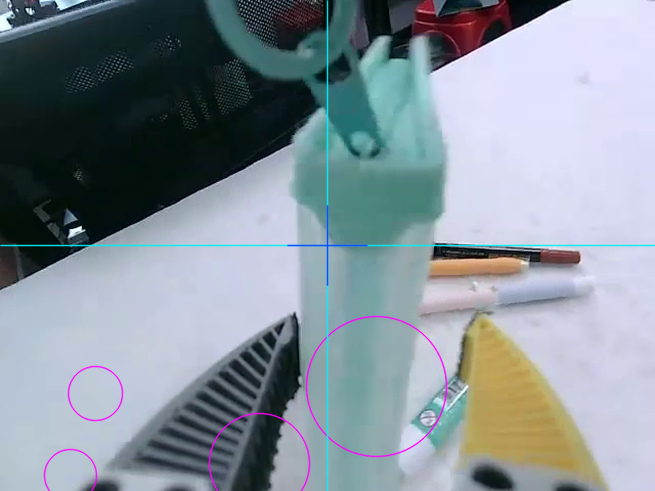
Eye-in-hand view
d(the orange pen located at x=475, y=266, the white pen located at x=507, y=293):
3.1 cm
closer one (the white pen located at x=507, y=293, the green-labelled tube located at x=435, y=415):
the green-labelled tube
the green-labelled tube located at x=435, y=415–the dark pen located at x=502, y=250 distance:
14.1 cm
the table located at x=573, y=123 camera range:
42.9 cm
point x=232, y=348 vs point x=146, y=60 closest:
point x=232, y=348
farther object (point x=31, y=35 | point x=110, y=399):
point x=31, y=35
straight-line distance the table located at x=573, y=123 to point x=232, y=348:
36.3 cm
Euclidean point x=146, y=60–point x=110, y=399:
35.7 cm
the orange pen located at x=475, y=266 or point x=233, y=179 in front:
the orange pen located at x=475, y=266
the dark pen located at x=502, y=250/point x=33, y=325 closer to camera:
the dark pen located at x=502, y=250
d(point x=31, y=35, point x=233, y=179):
21.9 cm
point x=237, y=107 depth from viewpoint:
62.3 cm
